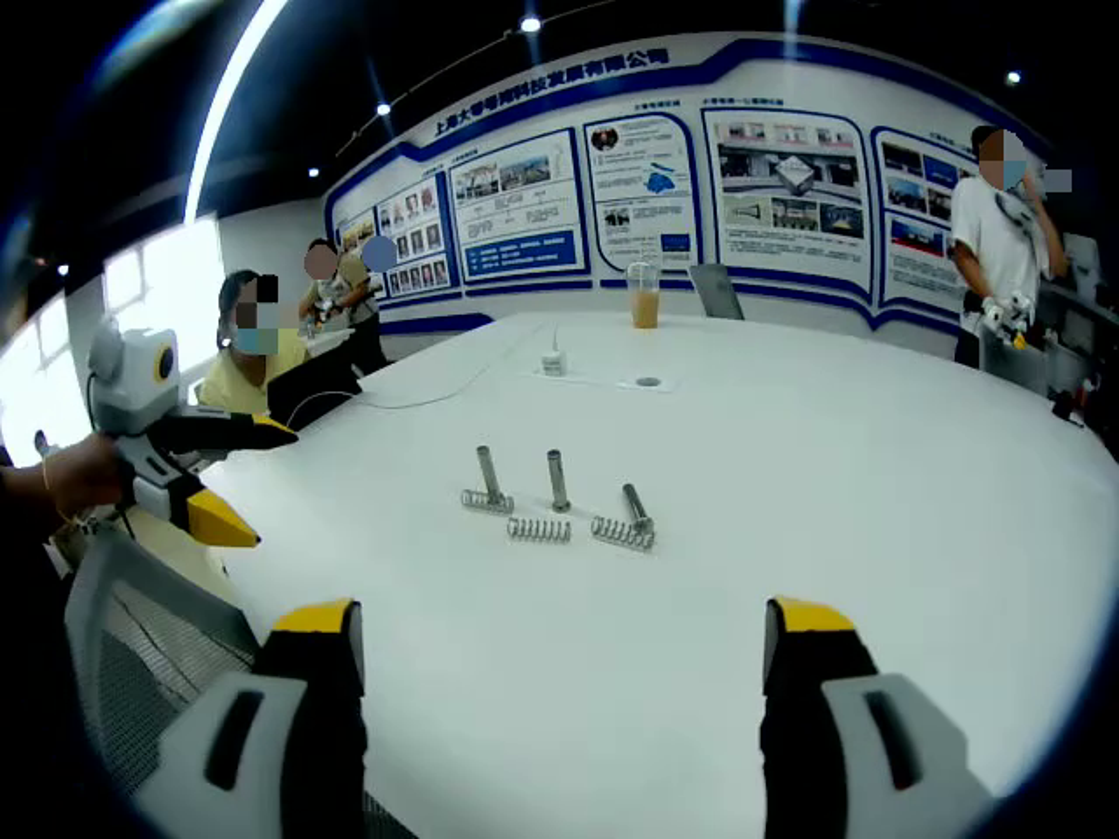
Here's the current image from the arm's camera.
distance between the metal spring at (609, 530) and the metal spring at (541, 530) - 57mm.
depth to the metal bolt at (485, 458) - 325mm.
